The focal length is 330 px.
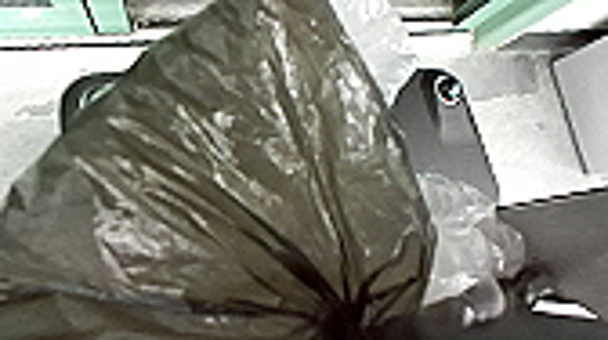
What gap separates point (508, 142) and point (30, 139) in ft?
4.158

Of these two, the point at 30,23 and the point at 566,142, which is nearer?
the point at 30,23

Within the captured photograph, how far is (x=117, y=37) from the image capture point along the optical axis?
0.727 metres

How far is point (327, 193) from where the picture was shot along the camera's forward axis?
13.3cm

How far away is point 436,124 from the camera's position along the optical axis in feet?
1.873

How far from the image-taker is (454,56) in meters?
1.049

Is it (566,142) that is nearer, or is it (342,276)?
(342,276)

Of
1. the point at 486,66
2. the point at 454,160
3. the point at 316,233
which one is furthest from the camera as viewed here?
the point at 486,66

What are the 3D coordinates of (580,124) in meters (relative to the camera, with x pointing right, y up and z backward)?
(0.946, 0.155, -1.121)

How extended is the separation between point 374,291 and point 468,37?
1.151m

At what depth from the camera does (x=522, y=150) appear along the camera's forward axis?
1086 millimetres

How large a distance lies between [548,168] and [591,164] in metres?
0.155

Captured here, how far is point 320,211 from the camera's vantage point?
131 millimetres

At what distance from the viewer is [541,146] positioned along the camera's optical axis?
3.633ft

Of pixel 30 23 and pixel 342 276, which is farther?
pixel 30 23

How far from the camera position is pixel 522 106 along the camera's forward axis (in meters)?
1.120

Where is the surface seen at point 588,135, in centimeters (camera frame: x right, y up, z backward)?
(95.7, 11.6, -110.4)

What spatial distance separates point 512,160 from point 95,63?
1.191 metres

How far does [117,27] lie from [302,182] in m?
0.782

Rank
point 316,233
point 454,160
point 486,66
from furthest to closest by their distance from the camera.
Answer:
point 486,66 → point 454,160 → point 316,233

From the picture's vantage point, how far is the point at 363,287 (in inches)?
5.16

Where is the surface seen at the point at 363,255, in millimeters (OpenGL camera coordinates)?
(24, -34, -130)

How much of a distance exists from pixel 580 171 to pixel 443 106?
0.884 meters
